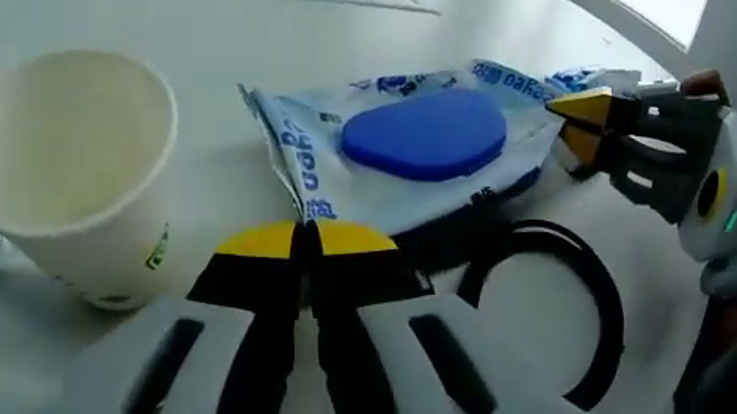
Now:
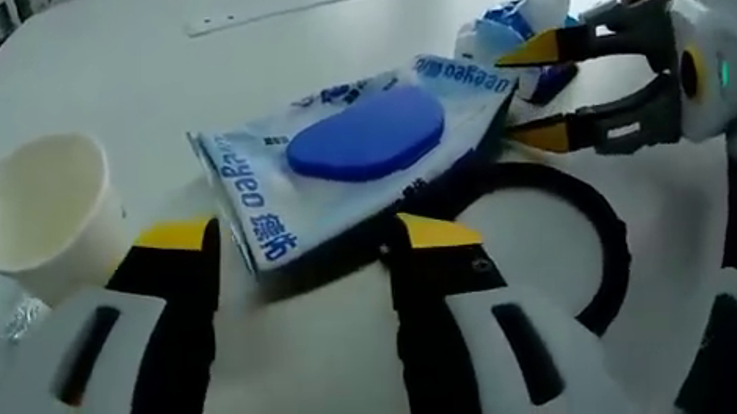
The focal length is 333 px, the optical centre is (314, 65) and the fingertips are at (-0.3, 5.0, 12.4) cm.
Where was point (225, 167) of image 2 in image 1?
[285, 132]
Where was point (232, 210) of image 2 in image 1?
[293, 185]
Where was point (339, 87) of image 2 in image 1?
[396, 77]
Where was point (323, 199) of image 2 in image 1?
[379, 194]
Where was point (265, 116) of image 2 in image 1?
[321, 90]
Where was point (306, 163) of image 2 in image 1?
[360, 150]
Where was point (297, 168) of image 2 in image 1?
[350, 153]
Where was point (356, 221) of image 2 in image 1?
[418, 223]
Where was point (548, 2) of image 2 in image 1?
[619, 84]
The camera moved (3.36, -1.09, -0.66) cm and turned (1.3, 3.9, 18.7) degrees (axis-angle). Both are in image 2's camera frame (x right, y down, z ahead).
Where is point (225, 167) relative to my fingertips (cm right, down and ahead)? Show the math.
In image 1: (285, 132)
Lens distortion: too large to triangulate
Estimated depth ~ 17.1 cm
Right of the camera ~ -4.9 cm
Down from the camera ~ 5.6 cm
From the fingertips = (right, down, depth) - fingertips = (-4.9, 5.6, 17.1) - (-0.3, 5.0, 12.4) = (-4.6, 0.6, 4.7) cm
Between the fingers? no
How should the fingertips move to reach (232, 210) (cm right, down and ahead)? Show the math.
In image 1: (293, 185)
Lens distortion: too large to triangulate
Estimated depth ~ 15.0 cm
Right of the camera ~ -4.0 cm
Down from the camera ~ 7.2 cm
From the fingertips = (right, down, depth) - fingertips = (-4.0, 7.2, 15.0) - (-0.3, 5.0, 12.4) = (-3.7, 2.2, 2.6) cm
Between the fingers? no
